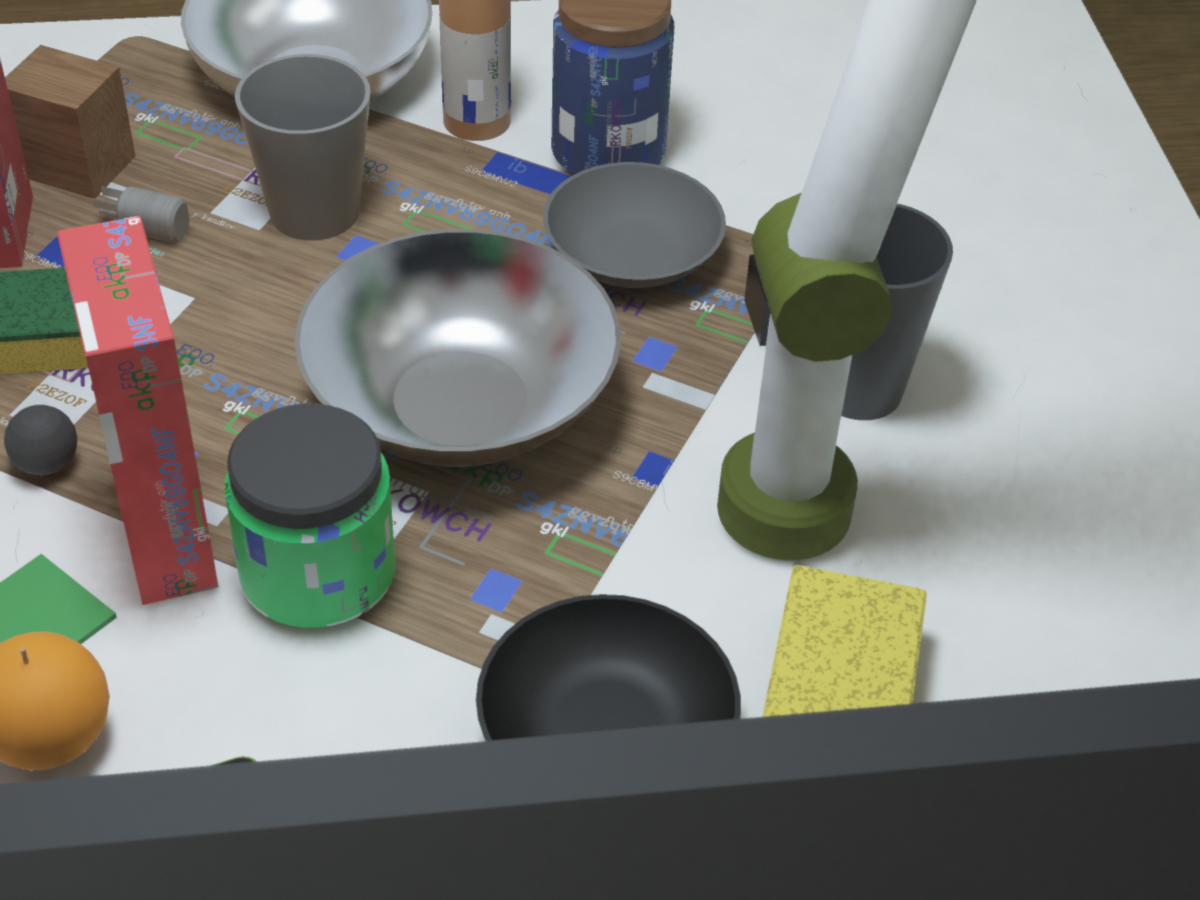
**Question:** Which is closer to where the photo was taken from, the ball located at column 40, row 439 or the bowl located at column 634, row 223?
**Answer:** The ball, by the look of it.

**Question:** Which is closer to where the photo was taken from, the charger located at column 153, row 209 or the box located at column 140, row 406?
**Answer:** The box, by the look of it.

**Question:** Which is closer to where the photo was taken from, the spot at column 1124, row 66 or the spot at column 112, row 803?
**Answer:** The spot at column 112, row 803, by the look of it.

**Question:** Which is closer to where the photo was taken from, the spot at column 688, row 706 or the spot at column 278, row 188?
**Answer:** The spot at column 688, row 706, by the look of it.

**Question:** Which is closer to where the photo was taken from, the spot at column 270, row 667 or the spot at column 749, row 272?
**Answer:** The spot at column 270, row 667, by the look of it.

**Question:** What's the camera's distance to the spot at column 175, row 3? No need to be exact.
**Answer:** Roughly 3040 millimetres from the viewpoint.

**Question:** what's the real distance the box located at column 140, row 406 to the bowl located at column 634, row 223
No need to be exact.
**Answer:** It comes to 428 millimetres.

